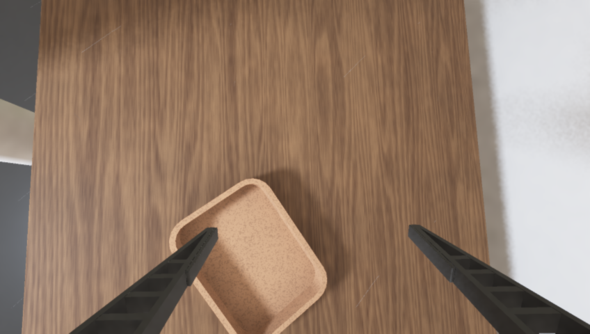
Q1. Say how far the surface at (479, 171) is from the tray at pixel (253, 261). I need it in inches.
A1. 14.7 in

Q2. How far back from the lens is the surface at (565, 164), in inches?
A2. 16.1 in

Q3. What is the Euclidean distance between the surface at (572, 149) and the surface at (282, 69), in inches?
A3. 18.9 in

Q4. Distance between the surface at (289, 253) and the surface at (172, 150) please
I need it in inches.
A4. 7.1 in

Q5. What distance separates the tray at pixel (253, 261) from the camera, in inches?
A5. 11.4 in

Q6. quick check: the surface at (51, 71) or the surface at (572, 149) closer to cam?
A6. the surface at (51, 71)

